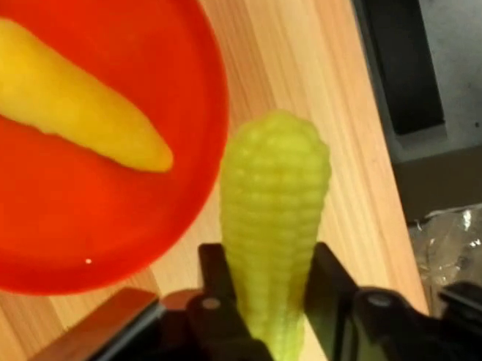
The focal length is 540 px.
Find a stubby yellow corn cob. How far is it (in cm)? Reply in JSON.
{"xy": [275, 164], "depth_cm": 13.6}
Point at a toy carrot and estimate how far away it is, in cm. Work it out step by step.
Position in the image: (24, 80)
Opposite edges: (7, 117), (58, 53)
Apparent span = sqrt((58 - 7)^2 + (117 - 53)^2) = 82 px
Actual span ≈ 3.7 cm
Depth = focal length * actual span / apparent span = 540 * 3.7 / 82 = 24.4 cm
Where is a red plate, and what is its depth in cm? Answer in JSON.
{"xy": [44, 221], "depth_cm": 28.4}
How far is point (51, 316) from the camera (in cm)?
30.9
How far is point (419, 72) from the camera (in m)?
0.814
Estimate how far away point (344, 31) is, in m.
0.256
